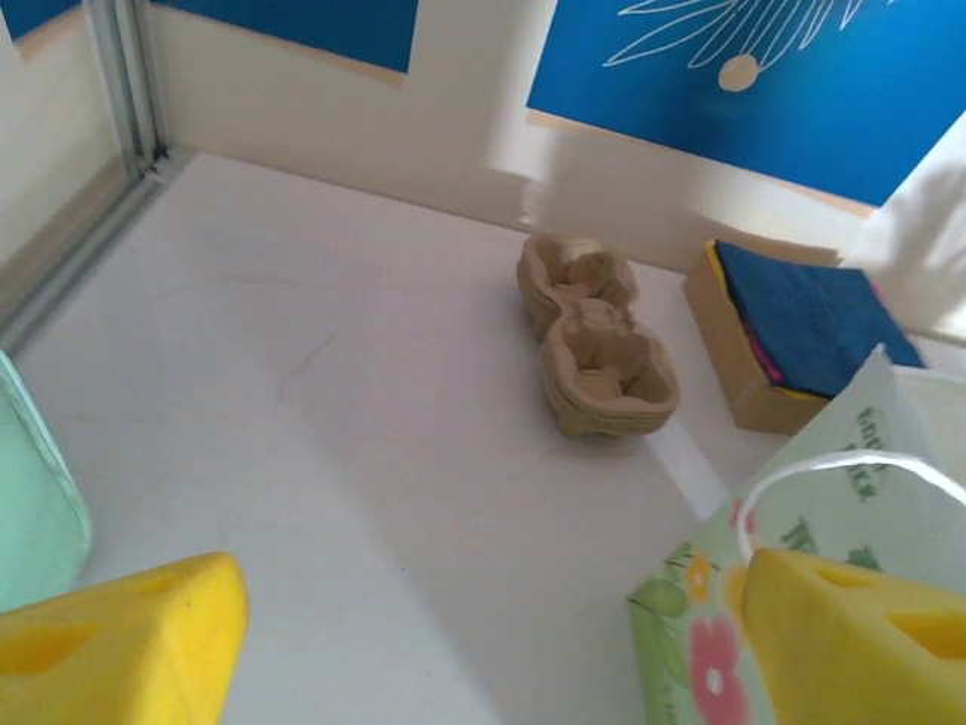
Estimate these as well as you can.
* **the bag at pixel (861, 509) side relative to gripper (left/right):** right
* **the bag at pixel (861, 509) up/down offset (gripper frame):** 0.078 m down
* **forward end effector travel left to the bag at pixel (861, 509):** 0.112 m
